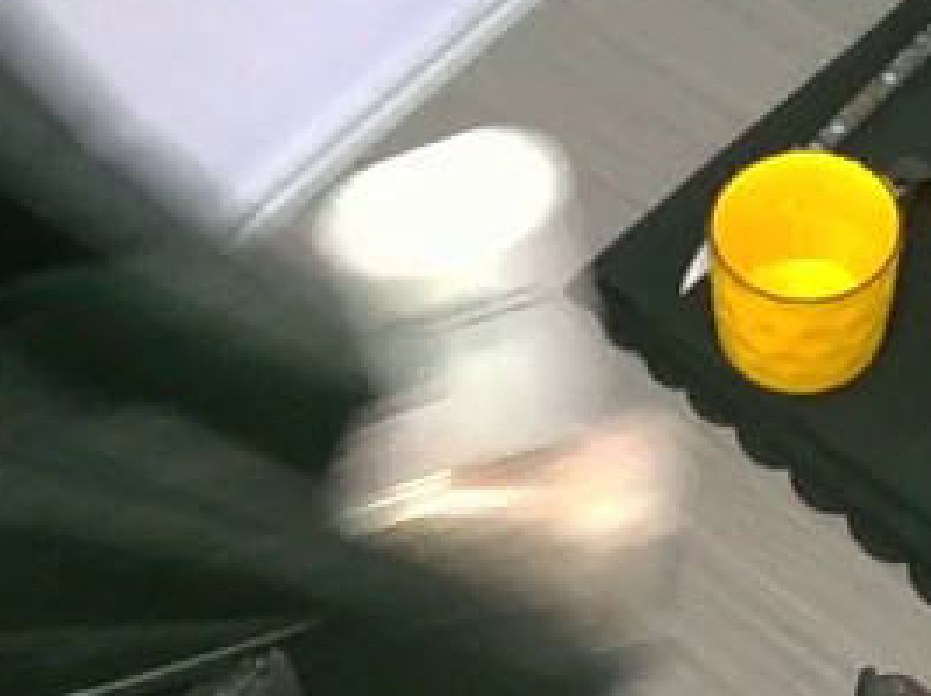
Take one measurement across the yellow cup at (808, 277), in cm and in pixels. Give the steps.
Physical size ~ 11.3 cm
Edge pixels: (808, 152), (808, 393)
Apparent size = 393 - 152 = 241 px
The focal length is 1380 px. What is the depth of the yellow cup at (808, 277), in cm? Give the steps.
Depth = focal length * physical size / apparent size = 1380 * 11.3 / 241 = 64.7 cm
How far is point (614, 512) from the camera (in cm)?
14.9
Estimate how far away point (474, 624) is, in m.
0.150
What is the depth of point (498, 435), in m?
0.143
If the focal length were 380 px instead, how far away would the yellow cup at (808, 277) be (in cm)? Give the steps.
Depth = focal length * physical size / apparent size = 380 * 11.3 / 241 = 17.8 cm
